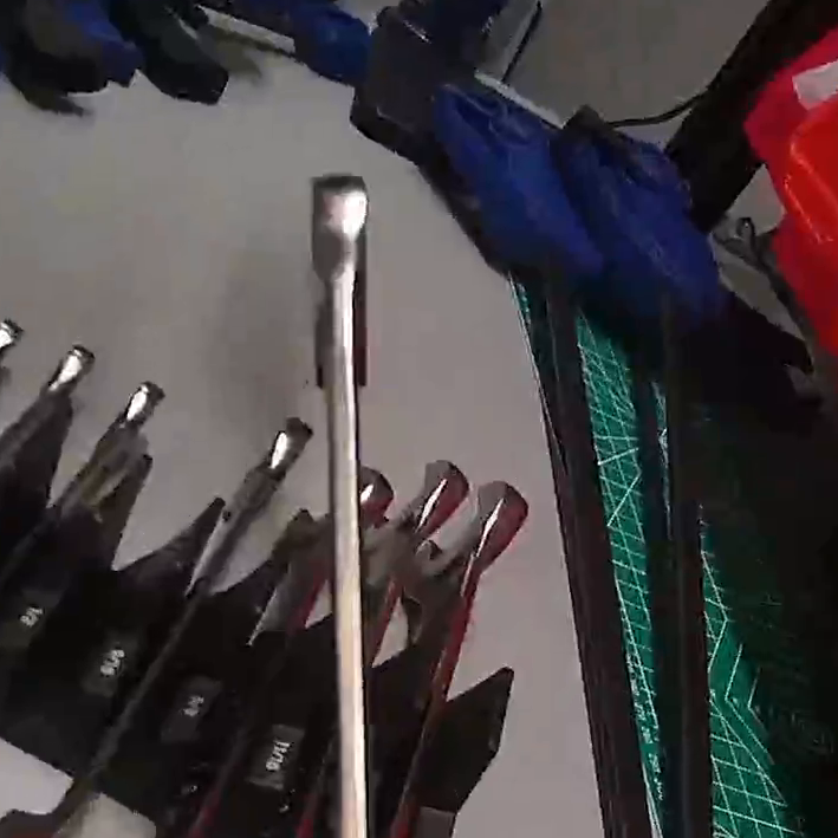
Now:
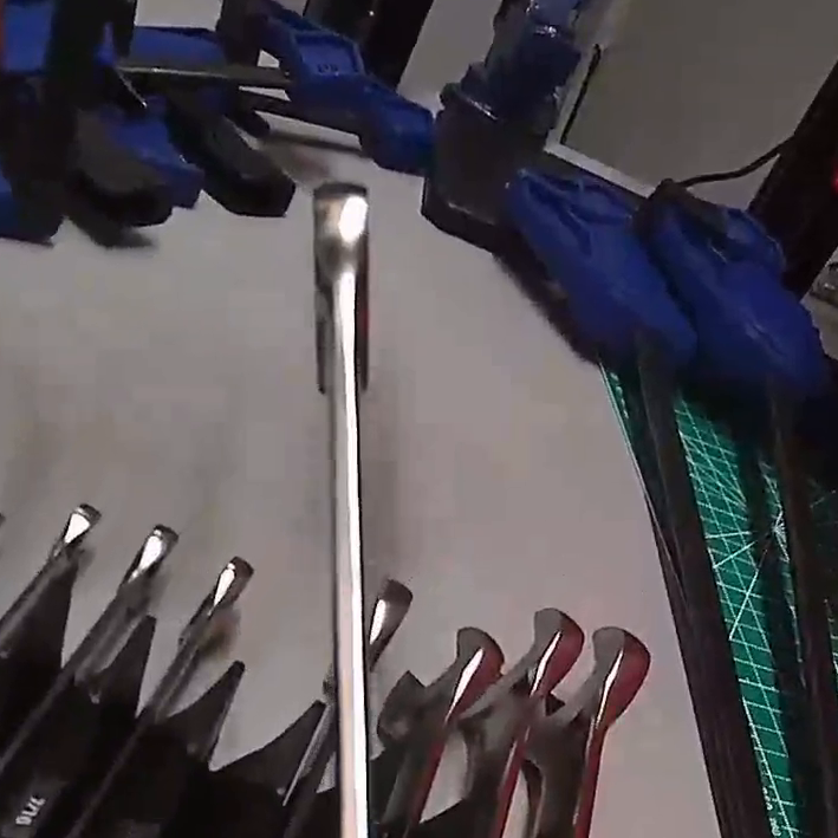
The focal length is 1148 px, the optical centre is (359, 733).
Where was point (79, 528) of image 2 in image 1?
[2, 341]
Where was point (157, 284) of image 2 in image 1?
[88, 150]
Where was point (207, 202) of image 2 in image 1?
[142, 81]
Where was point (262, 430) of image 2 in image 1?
[180, 289]
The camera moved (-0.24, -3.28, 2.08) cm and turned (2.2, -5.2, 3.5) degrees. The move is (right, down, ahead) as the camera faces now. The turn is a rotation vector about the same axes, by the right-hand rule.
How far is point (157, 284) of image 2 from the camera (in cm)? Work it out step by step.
In image 1: (88, 150)
Lens distortion: too large to triangulate
Estimated depth ≈ 39.3 cm
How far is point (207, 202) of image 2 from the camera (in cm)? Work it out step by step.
In image 1: (142, 81)
Lens distortion: too large to triangulate
Estimated depth ≈ 45.3 cm
